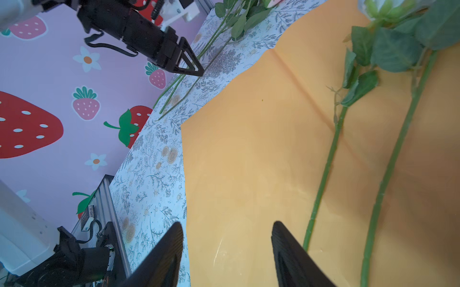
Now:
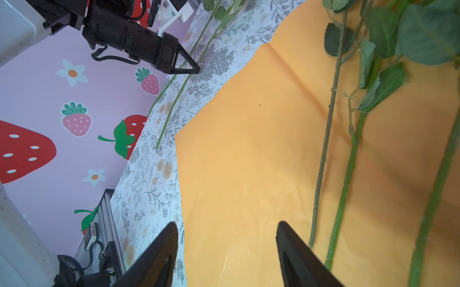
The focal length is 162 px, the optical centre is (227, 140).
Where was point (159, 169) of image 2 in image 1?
[163, 155]
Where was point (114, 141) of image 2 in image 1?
[118, 129]
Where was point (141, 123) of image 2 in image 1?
[145, 114]
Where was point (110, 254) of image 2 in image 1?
[109, 233]
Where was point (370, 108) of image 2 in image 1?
[350, 103]
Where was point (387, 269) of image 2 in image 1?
[355, 222]
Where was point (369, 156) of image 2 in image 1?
[348, 140]
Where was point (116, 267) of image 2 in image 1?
[115, 244]
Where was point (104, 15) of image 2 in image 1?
moved
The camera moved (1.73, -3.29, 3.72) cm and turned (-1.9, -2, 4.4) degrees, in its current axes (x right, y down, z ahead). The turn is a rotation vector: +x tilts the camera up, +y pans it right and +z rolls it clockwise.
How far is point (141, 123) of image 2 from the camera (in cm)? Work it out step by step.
Same point in image 1: (145, 114)
Lens distortion: small
With the camera's turn undone = (145, 114) rotated by (1.9, 2, -4.4) degrees = (150, 115)
Disparity in x = 150 - 141 = 9 px, too small to triangulate
Depth by eye: about 60.7 cm
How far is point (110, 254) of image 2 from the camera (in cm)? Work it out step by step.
Same point in image 1: (109, 233)
Lens distortion: small, but non-square pixels can throw off triangulation
Depth by eye: about 41.6 cm
